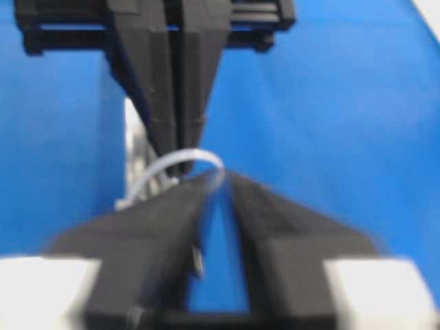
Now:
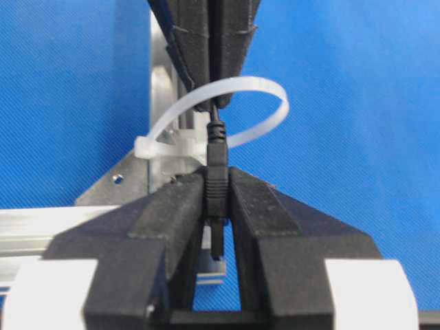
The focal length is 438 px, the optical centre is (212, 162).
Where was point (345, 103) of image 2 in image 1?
[280, 176]
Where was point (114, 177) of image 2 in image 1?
hidden
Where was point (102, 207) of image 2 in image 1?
hidden
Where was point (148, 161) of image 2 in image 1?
hidden
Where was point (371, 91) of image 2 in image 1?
[299, 166]
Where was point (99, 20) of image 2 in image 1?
[86, 125]
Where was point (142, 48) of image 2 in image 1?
[120, 144]
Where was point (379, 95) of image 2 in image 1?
[305, 169]
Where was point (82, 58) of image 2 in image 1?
[73, 153]
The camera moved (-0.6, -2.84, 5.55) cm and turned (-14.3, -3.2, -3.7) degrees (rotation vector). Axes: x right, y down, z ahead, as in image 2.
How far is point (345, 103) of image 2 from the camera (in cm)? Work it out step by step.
Same point in image 1: (280, 176)
Lens distortion: small
Corrected for the turn = (280, 176) rotated by (14.3, 3.2, 3.7) degrees = (310, 70)
Parallax in x = 310 - 345 = -35 px
Pixels from centre = 310 - 212 = 98 px
Depth = (focal length · move right - pixels from centre · move ahead) / parallax = (438 · (-0.6) - 98 · 5.55) / (-35) = (-262.8 - 543.9) / (-35) = -806.7 / (-35) = 23.0 cm
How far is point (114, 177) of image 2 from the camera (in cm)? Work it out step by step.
Same point in image 1: hidden, so can't triangulate
Estimated depth ≈ 17.7 cm
